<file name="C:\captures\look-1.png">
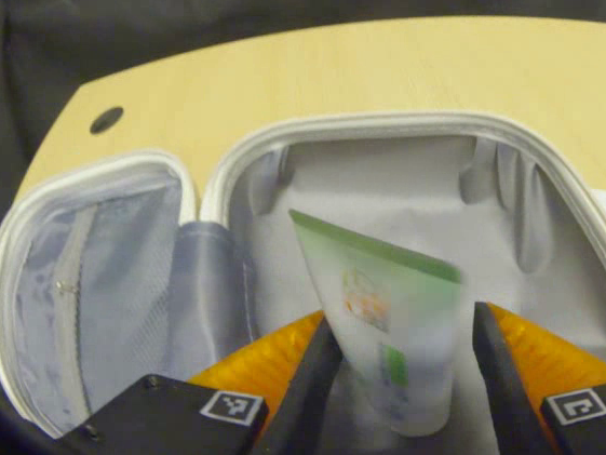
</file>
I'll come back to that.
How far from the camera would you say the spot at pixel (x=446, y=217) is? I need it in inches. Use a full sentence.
The spot at pixel (x=446, y=217) appears at a camera distance of 11.3 inches.

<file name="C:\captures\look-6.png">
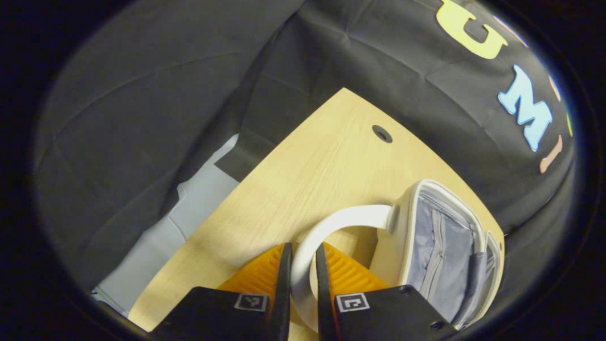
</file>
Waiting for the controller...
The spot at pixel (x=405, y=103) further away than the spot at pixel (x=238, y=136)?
No

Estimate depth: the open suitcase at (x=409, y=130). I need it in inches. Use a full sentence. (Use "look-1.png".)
The camera is separated from the open suitcase at (x=409, y=130) by 10.2 inches.

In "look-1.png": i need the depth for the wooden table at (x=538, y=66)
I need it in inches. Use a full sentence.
The z-distance from the camera to the wooden table at (x=538, y=66) is 15.4 inches.

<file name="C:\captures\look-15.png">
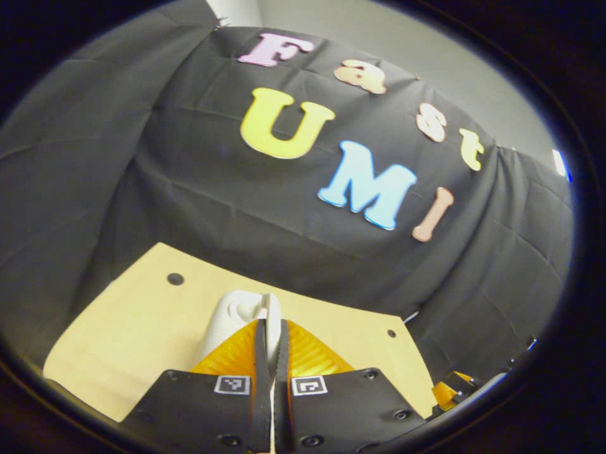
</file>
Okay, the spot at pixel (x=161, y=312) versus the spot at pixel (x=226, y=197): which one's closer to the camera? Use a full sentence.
Of the two, the spot at pixel (x=161, y=312) and the spot at pixel (x=226, y=197), the one nearest the camera is the spot at pixel (x=161, y=312).

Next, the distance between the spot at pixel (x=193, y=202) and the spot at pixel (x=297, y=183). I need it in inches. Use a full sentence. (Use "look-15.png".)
The real-world distance between the spot at pixel (x=193, y=202) and the spot at pixel (x=297, y=183) is approximately 21.0 inches.

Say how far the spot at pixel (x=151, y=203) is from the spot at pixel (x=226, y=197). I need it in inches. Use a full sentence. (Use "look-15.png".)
From the spot at pixel (x=151, y=203) to the spot at pixel (x=226, y=197) it is 18.1 inches.

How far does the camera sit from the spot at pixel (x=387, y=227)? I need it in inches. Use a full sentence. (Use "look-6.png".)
The camera sees the spot at pixel (x=387, y=227) at a depth of 6.6 inches.

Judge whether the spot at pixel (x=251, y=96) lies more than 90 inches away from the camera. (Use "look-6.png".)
No

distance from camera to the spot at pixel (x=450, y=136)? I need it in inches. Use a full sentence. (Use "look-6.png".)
Measured from the camera, the spot at pixel (x=450, y=136) is 25.1 inches away.

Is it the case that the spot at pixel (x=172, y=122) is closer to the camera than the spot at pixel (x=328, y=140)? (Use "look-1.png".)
No

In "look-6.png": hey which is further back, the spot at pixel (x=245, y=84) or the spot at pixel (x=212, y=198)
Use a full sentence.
Checking the spot at pixel (x=245, y=84) against the spot at pixel (x=212, y=198), the farther from the camera turns out to be the spot at pixel (x=212, y=198).

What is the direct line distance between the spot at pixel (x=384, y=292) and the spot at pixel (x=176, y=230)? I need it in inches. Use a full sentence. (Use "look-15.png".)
The distance of the spot at pixel (x=384, y=292) from the spot at pixel (x=176, y=230) is about 51.3 inches.

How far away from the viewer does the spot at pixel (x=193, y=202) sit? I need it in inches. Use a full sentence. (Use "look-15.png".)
Along the camera's viewing axis, the spot at pixel (x=193, y=202) is 35.5 inches out.

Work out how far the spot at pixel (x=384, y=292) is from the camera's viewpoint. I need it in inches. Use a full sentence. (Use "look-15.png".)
The z-distance from the camera to the spot at pixel (x=384, y=292) is 45.8 inches.

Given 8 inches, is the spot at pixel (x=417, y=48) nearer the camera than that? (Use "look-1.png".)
No

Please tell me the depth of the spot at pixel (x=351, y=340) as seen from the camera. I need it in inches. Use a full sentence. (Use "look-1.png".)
Along the camera's viewing axis, the spot at pixel (x=351, y=340) is 4.8 inches out.

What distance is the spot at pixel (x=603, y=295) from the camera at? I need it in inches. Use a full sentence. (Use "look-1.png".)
The spot at pixel (x=603, y=295) appears at a camera distance of 6.8 inches.

